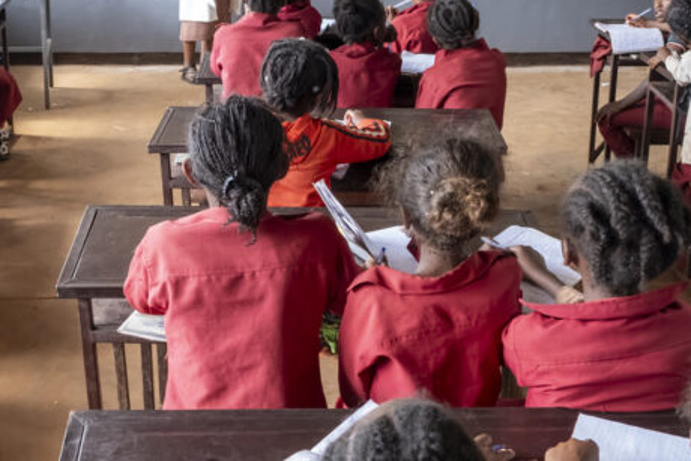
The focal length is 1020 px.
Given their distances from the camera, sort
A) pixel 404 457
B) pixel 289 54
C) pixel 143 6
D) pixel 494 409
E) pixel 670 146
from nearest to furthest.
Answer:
1. pixel 404 457
2. pixel 494 409
3. pixel 289 54
4. pixel 670 146
5. pixel 143 6

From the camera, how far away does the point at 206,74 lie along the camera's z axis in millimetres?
3959

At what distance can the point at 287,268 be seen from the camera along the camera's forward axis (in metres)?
1.78

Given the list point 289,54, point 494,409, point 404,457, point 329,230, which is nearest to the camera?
point 404,457

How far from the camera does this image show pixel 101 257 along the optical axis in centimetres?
221

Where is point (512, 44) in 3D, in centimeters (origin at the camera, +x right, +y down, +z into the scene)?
(117, -131, 728)

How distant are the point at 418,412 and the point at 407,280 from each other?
712mm

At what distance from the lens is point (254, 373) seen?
1.80 meters

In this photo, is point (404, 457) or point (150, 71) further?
point (150, 71)

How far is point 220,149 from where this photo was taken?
1.82 m

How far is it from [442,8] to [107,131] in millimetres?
2684

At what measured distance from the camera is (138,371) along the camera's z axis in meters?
3.16

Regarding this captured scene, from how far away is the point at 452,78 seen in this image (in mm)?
3525

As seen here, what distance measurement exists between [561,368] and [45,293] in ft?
8.26

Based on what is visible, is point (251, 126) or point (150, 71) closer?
point (251, 126)

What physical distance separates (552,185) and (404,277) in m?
3.39

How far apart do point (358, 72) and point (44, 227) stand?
1.59m

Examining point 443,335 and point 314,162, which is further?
point 314,162

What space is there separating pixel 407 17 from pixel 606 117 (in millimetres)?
1042

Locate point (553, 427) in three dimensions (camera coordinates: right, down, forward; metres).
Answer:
(0.30, 0.29, 1.52)

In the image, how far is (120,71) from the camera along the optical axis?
695cm

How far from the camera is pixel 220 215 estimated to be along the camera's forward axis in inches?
71.3

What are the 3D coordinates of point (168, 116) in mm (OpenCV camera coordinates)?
(-565, -364, 3224)
